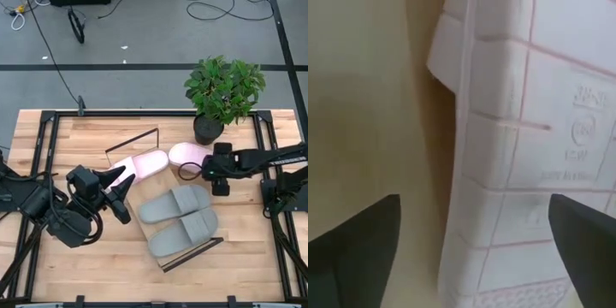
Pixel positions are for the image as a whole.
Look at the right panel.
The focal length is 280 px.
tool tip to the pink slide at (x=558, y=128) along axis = 0.4 inches.
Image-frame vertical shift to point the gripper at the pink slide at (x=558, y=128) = Up.
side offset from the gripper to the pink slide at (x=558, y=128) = 1.2 inches right.
